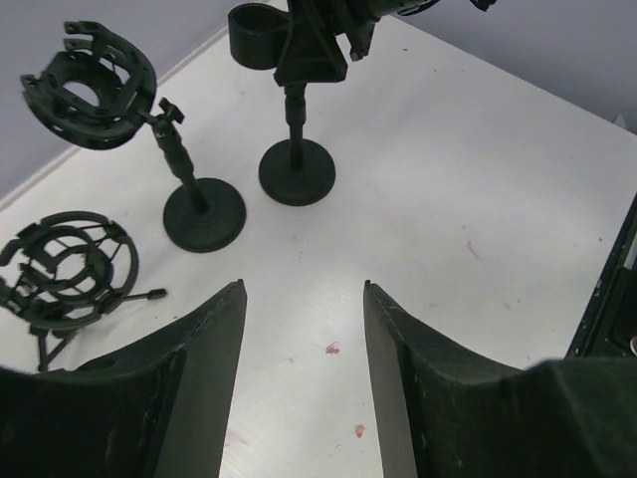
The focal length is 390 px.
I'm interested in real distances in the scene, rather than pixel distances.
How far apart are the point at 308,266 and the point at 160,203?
0.224 metres

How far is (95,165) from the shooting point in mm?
562

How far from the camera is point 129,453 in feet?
0.210

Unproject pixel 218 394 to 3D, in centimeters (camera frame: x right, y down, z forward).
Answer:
(-2.9, 4.3, 11.1)

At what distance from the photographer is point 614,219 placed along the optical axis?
55.2 cm

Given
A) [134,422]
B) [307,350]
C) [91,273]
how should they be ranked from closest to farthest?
[134,422], [91,273], [307,350]

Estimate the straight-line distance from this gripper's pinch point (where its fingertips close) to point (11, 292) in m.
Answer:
0.261

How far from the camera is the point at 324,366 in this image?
453mm

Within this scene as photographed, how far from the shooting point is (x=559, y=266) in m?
0.518

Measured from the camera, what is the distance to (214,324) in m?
0.106

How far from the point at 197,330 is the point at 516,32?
30.21 inches

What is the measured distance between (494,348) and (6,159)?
0.673 m

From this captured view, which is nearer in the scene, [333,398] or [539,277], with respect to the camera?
[333,398]

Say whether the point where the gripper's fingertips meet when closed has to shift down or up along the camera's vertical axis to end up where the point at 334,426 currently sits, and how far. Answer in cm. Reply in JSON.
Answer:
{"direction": "down", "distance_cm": 18.2}

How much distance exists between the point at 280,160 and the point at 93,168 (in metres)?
0.272

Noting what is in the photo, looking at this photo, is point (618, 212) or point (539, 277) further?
point (618, 212)

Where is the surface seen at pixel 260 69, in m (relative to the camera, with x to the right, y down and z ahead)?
(-0.057, -0.163, 0.362)

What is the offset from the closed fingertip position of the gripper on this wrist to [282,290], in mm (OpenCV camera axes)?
(-43, 40, 342)

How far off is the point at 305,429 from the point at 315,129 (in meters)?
0.419

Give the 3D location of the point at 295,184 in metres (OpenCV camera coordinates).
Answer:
(-0.036, -0.081, 0.538)

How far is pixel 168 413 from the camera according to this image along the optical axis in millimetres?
76

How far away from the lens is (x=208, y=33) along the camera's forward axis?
0.681 metres

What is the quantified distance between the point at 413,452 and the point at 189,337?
2.17 inches

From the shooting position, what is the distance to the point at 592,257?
20.68 inches

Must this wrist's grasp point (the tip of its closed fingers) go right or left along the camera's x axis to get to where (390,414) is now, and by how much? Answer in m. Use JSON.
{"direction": "right", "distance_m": 0.023}

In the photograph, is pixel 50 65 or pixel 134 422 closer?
pixel 134 422

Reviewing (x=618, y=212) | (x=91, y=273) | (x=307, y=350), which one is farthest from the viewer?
(x=618, y=212)
